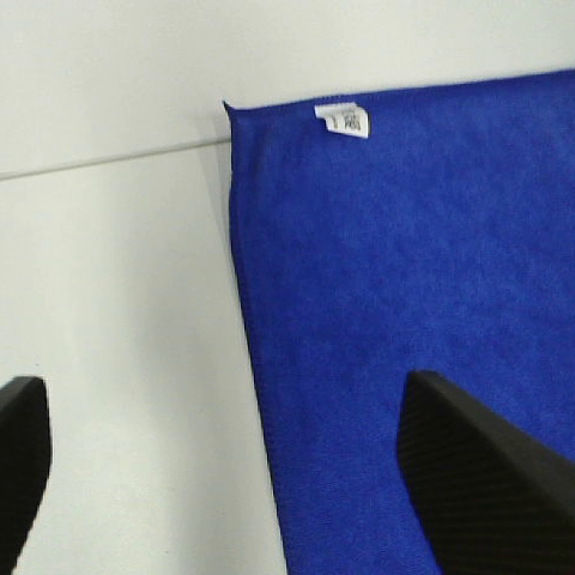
The distance from the fingertips to the tag is twenty-eight centimetres.
